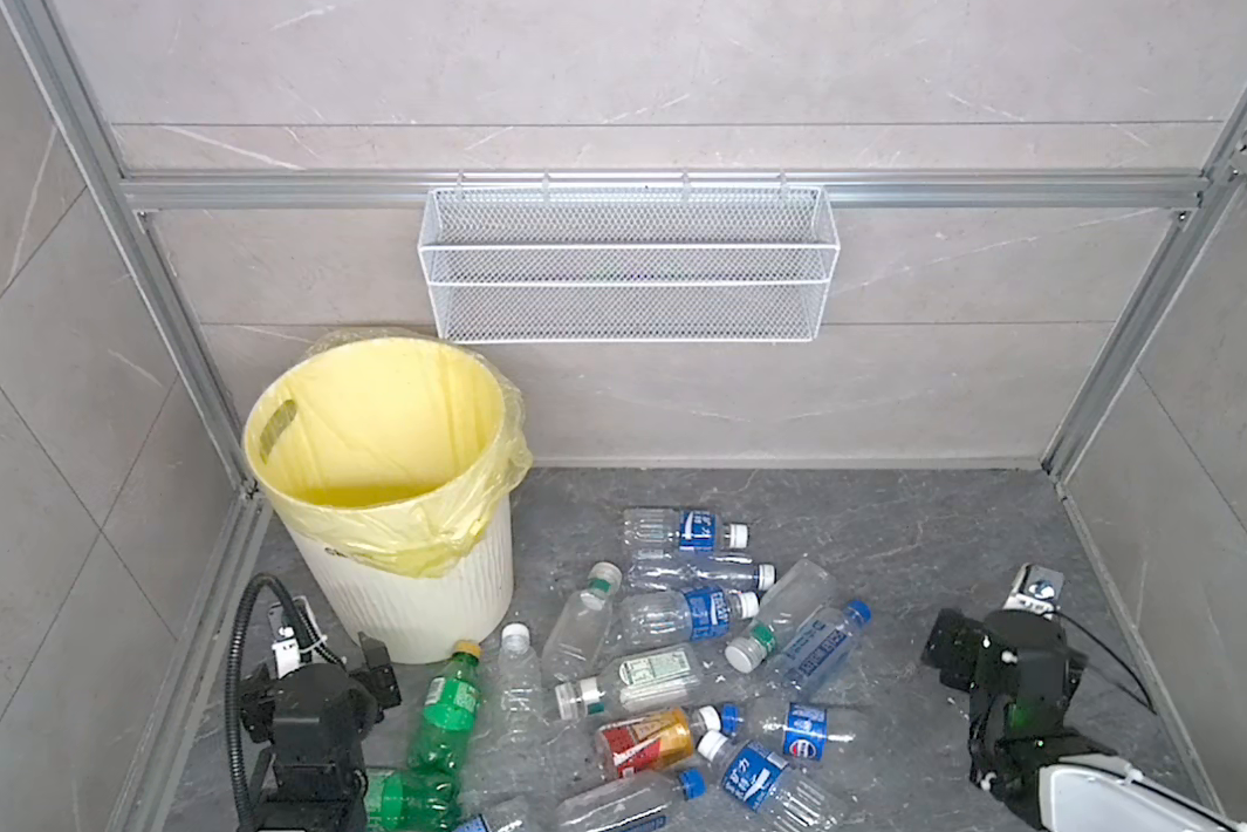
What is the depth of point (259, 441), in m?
0.88
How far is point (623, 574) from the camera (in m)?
1.07
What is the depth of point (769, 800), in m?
0.86
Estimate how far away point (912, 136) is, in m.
0.91
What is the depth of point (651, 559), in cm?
107.4
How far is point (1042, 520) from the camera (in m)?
1.18
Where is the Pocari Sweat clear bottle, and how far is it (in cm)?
(664, 615), 105.4 cm
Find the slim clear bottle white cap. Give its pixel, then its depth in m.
(523, 721), 0.973 m
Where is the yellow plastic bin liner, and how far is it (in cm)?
(401, 451), 103.3 cm
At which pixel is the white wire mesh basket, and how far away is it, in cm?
(694, 285), 95.2 cm
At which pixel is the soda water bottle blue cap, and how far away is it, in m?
(826, 639), 0.982 m
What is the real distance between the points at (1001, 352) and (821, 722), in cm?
57.6
